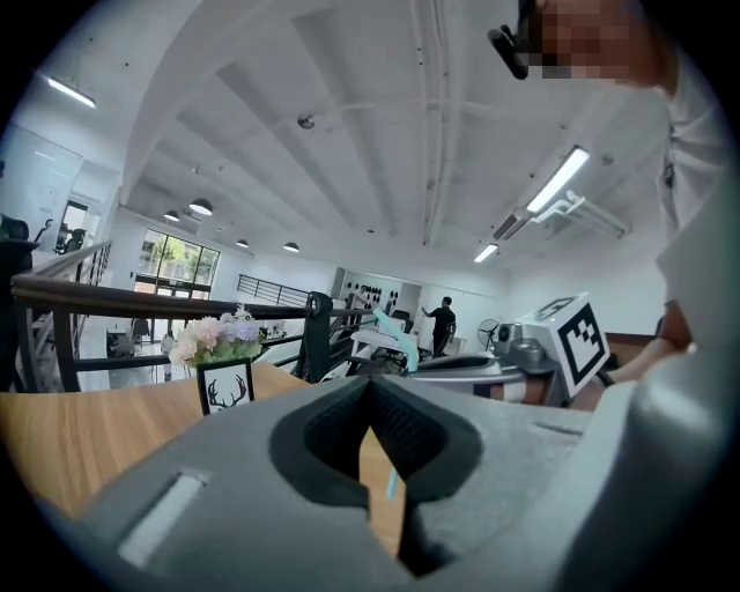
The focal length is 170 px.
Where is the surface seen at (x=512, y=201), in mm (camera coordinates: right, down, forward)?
(2508, -1634, 2342)

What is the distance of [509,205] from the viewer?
96.65 inches

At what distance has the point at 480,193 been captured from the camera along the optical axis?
2487 mm

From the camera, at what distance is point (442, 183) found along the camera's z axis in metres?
2.50

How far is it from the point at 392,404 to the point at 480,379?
9.1 centimetres

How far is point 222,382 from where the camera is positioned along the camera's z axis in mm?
326

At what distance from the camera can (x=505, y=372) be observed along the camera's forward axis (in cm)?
11.9

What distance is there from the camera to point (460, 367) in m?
0.17

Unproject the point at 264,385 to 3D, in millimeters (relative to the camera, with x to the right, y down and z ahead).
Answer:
(-412, 356, 577)

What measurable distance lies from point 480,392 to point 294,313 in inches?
45.15

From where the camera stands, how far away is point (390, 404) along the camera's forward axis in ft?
0.27

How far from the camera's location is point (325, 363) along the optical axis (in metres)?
1.15

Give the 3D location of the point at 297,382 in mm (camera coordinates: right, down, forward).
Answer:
(-316, 386, 689)

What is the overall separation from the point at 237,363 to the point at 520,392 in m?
0.55

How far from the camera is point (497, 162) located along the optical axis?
5.767 feet
